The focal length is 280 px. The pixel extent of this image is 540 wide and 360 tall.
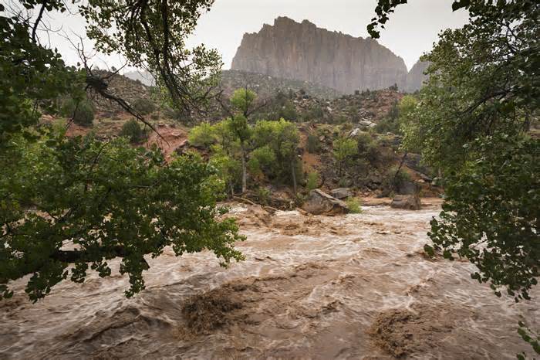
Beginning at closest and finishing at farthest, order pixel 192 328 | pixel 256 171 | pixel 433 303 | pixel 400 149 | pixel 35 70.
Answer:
pixel 35 70
pixel 192 328
pixel 433 303
pixel 400 149
pixel 256 171

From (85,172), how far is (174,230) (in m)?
1.72

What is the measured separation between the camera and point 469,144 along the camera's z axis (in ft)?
12.2

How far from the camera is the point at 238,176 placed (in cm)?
2838

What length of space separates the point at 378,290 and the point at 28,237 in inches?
298

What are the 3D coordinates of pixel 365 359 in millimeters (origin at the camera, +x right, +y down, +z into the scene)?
(1633, 3074, 4824)

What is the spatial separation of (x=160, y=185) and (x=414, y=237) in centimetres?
1199

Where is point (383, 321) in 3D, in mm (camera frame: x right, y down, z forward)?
(2401, 2986, 5938)

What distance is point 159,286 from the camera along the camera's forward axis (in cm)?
762

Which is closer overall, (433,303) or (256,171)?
(433,303)

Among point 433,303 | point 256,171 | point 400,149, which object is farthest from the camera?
point 256,171

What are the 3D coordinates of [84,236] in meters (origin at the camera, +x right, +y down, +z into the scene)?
(-2.83, 0.86, 4.29)

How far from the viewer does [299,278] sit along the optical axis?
8305 millimetres

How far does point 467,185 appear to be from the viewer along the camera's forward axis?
3504 millimetres

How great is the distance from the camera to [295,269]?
8.99 m

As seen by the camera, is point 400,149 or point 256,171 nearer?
point 400,149

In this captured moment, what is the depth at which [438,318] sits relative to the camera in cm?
611

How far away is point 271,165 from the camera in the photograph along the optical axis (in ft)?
103

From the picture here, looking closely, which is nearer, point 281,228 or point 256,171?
point 281,228

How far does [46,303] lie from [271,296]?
17.7 feet

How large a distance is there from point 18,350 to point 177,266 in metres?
4.47

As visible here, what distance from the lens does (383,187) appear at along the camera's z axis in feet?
105

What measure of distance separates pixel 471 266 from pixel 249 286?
7.45m
